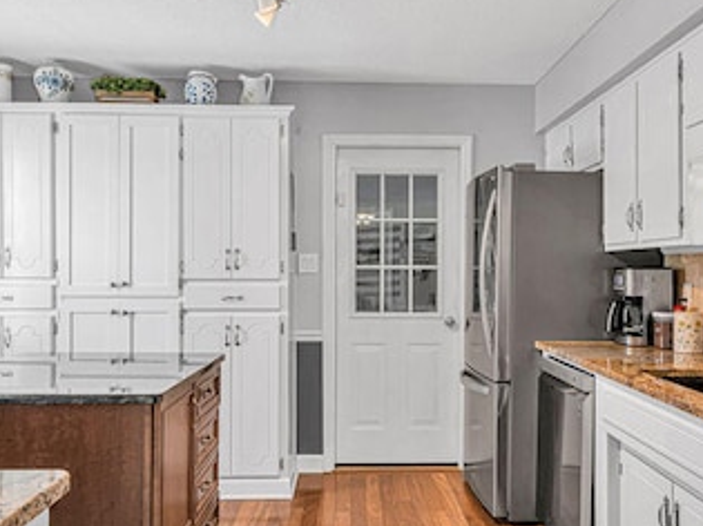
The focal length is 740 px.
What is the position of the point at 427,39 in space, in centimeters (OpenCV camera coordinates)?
(40, -116, 384)

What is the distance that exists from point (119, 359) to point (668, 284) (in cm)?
247

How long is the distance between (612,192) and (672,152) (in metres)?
0.62

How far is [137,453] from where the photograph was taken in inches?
89.5

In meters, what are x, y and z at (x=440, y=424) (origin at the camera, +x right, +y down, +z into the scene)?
(0.58, 1.04, 4.77)

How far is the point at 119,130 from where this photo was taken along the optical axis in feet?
13.9

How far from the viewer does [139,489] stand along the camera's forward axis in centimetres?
227

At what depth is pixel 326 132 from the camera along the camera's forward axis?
4729 mm

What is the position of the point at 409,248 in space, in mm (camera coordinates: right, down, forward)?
(381, -94, 4803)

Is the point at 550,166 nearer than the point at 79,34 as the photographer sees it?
No

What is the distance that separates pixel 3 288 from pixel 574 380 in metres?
3.12

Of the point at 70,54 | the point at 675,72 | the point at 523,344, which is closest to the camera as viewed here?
the point at 675,72

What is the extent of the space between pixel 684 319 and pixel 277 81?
281cm

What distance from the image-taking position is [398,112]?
187 inches

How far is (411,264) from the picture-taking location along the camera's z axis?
4.80 metres

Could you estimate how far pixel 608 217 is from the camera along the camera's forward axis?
345 cm

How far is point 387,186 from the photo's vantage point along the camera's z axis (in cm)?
482

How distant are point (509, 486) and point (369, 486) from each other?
100 centimetres

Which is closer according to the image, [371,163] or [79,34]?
[79,34]

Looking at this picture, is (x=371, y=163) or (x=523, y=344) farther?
(x=371, y=163)

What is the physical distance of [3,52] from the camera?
13.8ft

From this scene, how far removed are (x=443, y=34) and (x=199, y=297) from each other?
195 centimetres

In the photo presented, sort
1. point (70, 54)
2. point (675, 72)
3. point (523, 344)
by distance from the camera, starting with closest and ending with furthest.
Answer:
point (675, 72) → point (523, 344) → point (70, 54)
